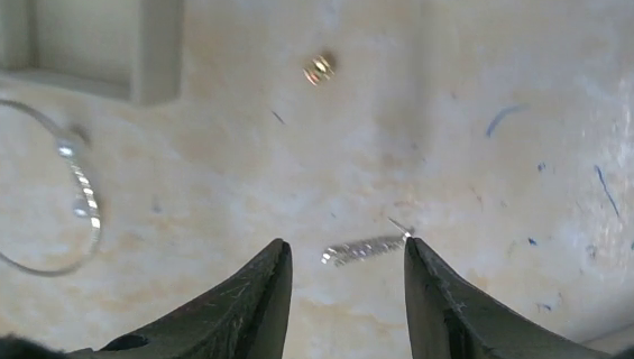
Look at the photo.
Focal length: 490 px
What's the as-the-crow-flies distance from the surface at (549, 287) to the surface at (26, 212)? Roughly 0.300 metres in a straight line.
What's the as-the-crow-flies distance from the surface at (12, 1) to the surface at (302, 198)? Roughly 0.171 metres in a straight line.
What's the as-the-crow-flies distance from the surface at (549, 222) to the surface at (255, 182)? Roughly 0.143 metres in a straight line.
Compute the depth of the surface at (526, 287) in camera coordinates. Maybe 0.221 metres.
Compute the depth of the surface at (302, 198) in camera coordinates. I'd say 0.246 metres.
